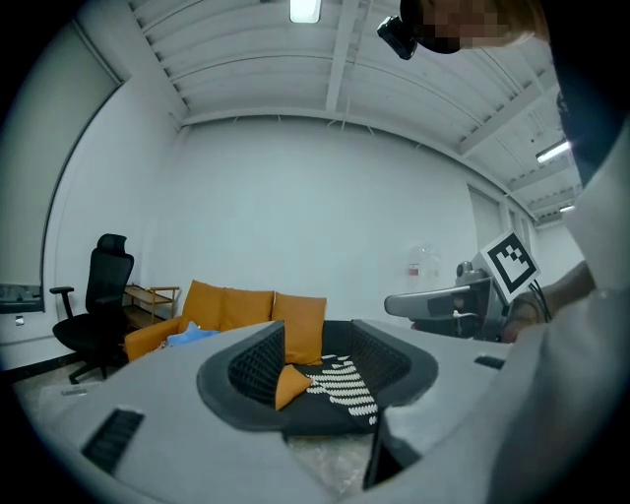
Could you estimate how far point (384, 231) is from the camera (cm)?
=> 130.1 centimeters
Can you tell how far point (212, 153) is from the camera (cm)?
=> 126.1 centimeters
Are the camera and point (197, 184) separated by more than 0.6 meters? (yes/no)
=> yes
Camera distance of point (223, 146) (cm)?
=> 128.3 centimeters
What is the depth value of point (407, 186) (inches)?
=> 55.0 inches
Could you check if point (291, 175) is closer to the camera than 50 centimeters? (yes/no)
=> no
